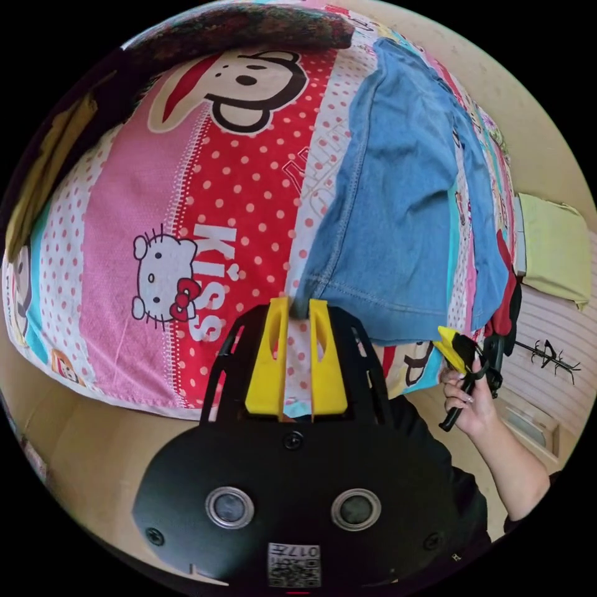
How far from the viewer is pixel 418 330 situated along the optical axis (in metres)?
0.224

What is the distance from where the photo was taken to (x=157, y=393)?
14.5cm

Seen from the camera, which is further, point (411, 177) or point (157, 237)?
point (411, 177)

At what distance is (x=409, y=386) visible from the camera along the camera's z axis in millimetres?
255

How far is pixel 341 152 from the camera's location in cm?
15.1

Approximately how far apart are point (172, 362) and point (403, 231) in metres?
0.306

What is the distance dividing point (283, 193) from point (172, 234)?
11.2cm

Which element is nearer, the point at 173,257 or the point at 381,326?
the point at 173,257

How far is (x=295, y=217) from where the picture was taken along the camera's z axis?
158mm

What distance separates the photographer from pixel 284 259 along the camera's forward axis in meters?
0.164

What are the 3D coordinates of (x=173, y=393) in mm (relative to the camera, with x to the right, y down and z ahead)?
(-147, 102, 153)

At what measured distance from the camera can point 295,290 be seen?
0.560 ft

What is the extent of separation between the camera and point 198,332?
0.150 m

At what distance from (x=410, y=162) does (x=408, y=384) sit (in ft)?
1.145

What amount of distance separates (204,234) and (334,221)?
12.6 cm

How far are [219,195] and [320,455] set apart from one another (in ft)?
0.626

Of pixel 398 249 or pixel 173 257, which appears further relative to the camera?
pixel 398 249

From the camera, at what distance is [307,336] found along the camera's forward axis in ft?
0.586

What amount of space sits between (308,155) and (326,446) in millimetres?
225

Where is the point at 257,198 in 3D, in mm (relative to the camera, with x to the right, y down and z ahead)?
(-42, -100, 144)

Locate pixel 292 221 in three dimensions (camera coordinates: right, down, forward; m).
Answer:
(-0.009, -0.080, 0.158)
